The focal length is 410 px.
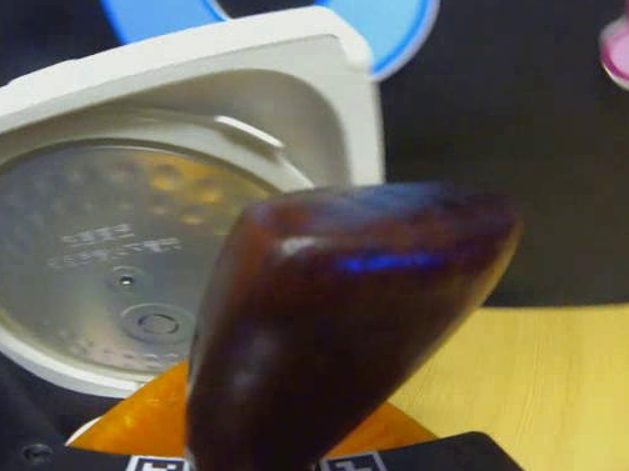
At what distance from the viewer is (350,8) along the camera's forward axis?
22.8 centimetres

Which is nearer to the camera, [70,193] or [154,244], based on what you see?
[70,193]

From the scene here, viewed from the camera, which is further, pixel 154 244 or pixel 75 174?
pixel 154 244

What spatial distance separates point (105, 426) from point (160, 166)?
97 mm

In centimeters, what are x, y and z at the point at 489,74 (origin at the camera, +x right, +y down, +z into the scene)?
(12.7, -11.8, 23.9)

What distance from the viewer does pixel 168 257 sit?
0.522 feet

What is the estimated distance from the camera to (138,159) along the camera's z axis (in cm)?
12.4

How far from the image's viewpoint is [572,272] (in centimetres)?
36.5

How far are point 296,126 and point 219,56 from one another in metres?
0.04

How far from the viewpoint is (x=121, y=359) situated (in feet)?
0.70

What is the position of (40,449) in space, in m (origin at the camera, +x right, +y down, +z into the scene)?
(-0.057, 0.060, 0.064)

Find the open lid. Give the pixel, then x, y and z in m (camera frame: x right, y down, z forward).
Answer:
(134, 215), at (-0.068, -0.007, 0.141)

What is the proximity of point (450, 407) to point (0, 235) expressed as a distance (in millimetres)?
444

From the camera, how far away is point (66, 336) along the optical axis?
191 mm

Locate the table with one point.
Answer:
(623, 391)

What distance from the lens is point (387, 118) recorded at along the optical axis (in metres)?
0.29

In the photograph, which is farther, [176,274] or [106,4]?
[106,4]

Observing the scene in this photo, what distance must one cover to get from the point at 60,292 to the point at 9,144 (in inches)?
3.67

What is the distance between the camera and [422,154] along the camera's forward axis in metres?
0.30
